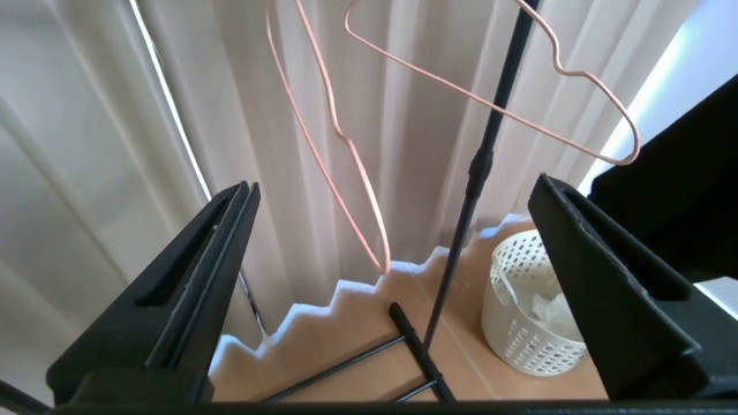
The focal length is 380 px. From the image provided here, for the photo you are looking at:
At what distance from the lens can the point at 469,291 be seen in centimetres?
141.3

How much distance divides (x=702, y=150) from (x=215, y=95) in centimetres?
72.8

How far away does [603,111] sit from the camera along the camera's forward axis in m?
1.277

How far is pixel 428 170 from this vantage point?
1101 mm

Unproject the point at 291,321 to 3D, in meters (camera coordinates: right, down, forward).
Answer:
(-0.259, 0.397, 1.319)

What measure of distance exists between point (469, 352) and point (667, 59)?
3.728ft

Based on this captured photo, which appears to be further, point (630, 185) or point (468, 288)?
point (468, 288)

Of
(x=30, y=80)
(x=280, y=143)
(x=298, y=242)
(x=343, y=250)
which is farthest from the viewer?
(x=343, y=250)

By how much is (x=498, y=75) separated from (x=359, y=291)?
0.866 meters

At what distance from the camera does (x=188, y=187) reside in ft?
2.329

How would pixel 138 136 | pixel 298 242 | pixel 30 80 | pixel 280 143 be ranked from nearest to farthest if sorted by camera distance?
pixel 30 80 < pixel 138 136 < pixel 280 143 < pixel 298 242

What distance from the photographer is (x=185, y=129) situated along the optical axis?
0.636 m

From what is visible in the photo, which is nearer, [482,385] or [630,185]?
[630,185]

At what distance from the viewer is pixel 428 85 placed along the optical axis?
89.4 centimetres

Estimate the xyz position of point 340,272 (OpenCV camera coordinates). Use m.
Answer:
(-0.086, 0.226, 1.315)

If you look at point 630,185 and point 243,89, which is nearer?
point 630,185

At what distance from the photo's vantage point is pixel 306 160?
32.56 inches

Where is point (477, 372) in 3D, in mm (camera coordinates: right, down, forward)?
(361, 532, 1206)

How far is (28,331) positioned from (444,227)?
3.965ft

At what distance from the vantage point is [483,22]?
2.598 ft

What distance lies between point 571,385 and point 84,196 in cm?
138.3

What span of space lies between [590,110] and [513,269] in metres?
0.586

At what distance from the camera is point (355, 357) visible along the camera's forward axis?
1216 millimetres
